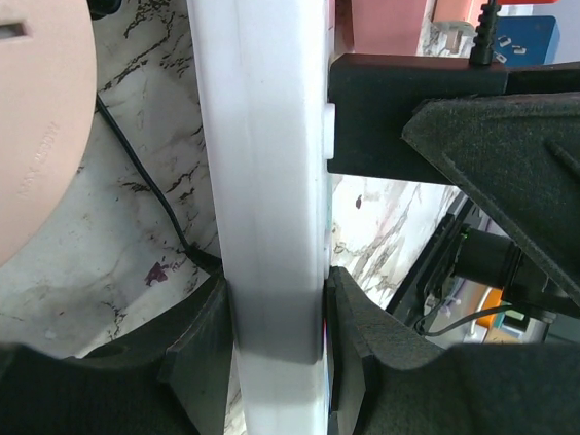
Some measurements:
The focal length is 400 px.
[request] which is nearer, pixel x=282, y=370 or pixel x=404, y=129
[reply] pixel x=404, y=129
[request] which is nearer, pixel x=35, y=160 or pixel x=565, y=51
[reply] pixel x=35, y=160
[request] which is nearer, pixel x=494, y=1 or pixel x=30, y=216
[reply] pixel x=30, y=216
[request] Please compute the straight-line distance between pixel x=35, y=160 and pixel x=494, y=1.
[reply] approximately 11.7 cm
[request] What is the direct line distance between pixel x=30, y=216 and pixel x=282, y=370?
[reply] approximately 8.7 cm
[request] Guess how far pixel x=272, y=165 is from the lens.
[reply] approximately 10.2 cm
[request] Report the point-to-point distance between pixel x=565, y=51 and pixel x=272, y=165.
[reply] approximately 64.2 cm
